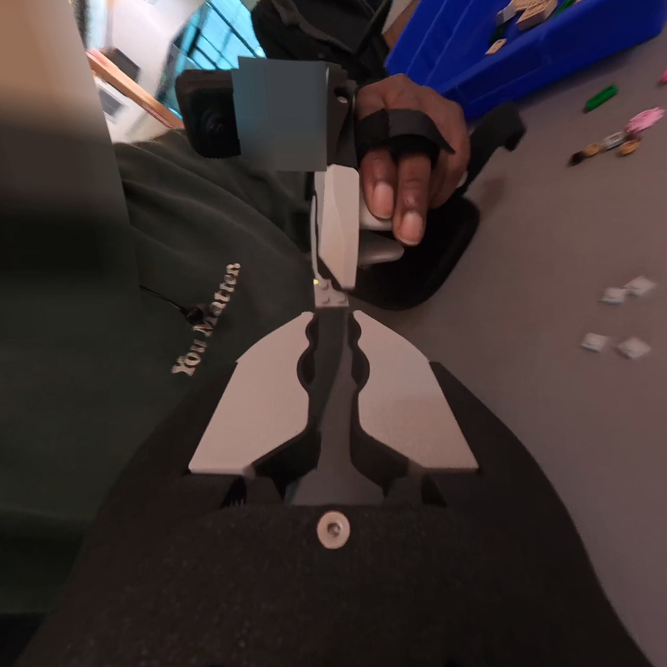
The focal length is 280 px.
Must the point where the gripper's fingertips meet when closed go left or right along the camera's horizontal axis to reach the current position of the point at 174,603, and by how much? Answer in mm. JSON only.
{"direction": "left", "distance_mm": 24}

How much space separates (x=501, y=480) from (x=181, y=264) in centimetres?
29.2

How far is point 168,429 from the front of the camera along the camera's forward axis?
72 mm

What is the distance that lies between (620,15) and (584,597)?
335 mm

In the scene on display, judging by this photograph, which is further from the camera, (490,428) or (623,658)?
(490,428)

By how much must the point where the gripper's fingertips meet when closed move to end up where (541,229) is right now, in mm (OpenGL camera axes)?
(149, 66, -56)

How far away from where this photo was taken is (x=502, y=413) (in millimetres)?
168

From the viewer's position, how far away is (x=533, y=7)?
300 mm

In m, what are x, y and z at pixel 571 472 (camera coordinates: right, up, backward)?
(0.115, -0.067, -0.135)

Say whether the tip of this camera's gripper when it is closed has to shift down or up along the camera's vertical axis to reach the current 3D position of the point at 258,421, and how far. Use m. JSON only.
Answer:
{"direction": "down", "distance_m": 0.032}

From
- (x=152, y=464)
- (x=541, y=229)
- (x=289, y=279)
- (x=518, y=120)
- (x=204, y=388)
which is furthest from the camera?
(x=289, y=279)

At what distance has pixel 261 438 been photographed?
0.228 feet

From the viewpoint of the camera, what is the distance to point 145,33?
3587 millimetres

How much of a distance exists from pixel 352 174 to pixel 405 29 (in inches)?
12.73

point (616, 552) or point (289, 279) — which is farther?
point (289, 279)

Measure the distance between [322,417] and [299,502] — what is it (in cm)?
7.7

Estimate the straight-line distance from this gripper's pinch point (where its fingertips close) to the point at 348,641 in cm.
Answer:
11.7

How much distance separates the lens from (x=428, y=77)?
330mm

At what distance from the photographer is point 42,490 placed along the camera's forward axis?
0.594ft

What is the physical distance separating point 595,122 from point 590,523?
0.264 meters

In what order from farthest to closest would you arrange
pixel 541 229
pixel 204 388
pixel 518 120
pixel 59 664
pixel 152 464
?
pixel 541 229 > pixel 518 120 > pixel 204 388 > pixel 152 464 > pixel 59 664

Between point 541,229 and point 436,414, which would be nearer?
point 436,414

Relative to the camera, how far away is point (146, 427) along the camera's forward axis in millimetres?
217

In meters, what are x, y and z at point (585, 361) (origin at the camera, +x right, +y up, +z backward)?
(0.135, -0.015, -0.150)

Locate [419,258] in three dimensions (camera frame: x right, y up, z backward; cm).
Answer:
(7.8, 6.8, -25.5)

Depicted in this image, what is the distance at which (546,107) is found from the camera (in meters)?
0.245

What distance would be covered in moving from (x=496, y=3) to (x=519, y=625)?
0.571 meters
